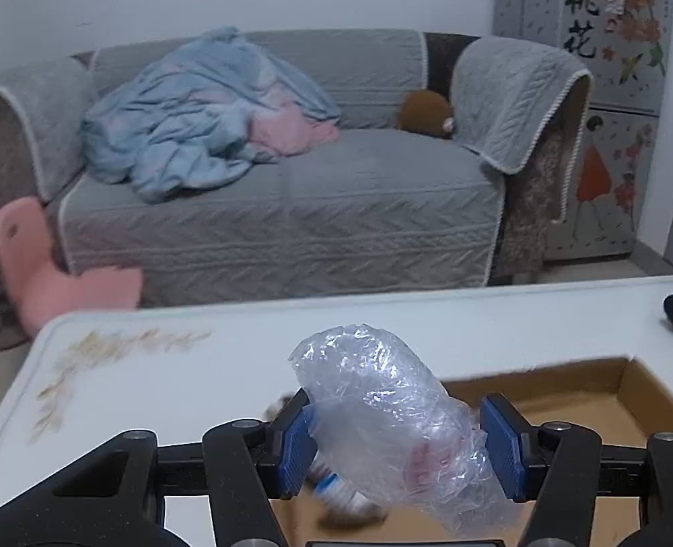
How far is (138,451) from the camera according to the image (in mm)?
91

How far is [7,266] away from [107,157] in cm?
47.2

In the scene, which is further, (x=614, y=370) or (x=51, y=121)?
(x=51, y=121)

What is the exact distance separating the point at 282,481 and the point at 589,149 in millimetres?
1698

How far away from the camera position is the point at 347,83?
5.383ft

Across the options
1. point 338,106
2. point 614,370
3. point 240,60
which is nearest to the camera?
point 614,370

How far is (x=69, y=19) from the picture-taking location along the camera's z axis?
147.9cm

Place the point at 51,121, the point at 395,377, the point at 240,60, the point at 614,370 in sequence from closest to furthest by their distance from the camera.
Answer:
1. the point at 395,377
2. the point at 614,370
3. the point at 51,121
4. the point at 240,60

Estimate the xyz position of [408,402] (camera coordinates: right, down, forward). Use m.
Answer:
(0.019, 0.034, 0.131)

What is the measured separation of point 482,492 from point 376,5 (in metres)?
1.84

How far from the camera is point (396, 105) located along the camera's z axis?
167.5 cm

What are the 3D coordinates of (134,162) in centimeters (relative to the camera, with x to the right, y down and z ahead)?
(-52.5, -28.5, 121.1)

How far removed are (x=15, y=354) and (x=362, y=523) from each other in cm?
138.8

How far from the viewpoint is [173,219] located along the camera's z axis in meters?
1.17

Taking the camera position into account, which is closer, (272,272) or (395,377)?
(395,377)

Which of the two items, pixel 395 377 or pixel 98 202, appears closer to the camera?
pixel 395 377

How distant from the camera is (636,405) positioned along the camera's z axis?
0.39 m

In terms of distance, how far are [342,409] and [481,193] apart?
1.22m

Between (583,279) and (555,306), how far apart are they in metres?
1.18

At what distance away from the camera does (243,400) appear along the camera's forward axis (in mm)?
444

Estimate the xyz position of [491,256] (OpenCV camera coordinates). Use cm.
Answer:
(42.8, -4.9, 135.4)

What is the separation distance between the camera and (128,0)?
4.916 ft

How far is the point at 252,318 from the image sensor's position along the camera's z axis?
561 mm
